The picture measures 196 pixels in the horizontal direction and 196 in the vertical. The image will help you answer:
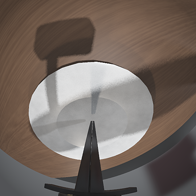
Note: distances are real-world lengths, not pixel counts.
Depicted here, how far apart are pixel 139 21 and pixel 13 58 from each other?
192 mm

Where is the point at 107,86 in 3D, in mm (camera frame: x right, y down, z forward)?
(12, -14, 116)

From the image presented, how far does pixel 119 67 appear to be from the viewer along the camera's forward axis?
0.101 m

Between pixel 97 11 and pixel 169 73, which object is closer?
pixel 97 11

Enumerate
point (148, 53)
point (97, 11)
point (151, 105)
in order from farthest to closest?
1. point (151, 105)
2. point (148, 53)
3. point (97, 11)

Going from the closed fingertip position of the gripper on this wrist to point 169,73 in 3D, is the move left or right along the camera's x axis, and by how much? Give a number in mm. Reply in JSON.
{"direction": "right", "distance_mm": 141}

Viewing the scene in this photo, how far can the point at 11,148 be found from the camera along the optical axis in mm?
194

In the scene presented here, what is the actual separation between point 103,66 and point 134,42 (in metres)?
0.060

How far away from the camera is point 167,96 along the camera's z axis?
14.9 cm

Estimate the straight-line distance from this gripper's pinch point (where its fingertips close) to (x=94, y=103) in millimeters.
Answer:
30

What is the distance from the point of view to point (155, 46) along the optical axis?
0.339ft

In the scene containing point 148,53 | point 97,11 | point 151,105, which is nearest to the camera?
point 97,11

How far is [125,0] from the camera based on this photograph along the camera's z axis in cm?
6.8

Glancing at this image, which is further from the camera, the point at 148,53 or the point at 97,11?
the point at 148,53

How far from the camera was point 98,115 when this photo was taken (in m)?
0.143

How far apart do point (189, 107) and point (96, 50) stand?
1.052ft

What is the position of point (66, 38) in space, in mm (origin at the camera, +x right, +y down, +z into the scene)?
(-38, -73, 91)

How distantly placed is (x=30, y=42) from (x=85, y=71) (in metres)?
0.091

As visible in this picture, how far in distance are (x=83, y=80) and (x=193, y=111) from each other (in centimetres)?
40.1

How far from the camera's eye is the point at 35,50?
0.295ft

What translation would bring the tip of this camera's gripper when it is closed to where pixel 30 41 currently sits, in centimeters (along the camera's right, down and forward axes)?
(-8.3, -11.5, -5.8)

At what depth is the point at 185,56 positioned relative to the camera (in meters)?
0.111

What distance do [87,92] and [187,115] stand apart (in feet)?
1.144

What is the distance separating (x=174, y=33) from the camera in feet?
0.296

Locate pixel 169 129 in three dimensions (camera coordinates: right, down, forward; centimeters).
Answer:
(23.2, 10.2, 21.5)
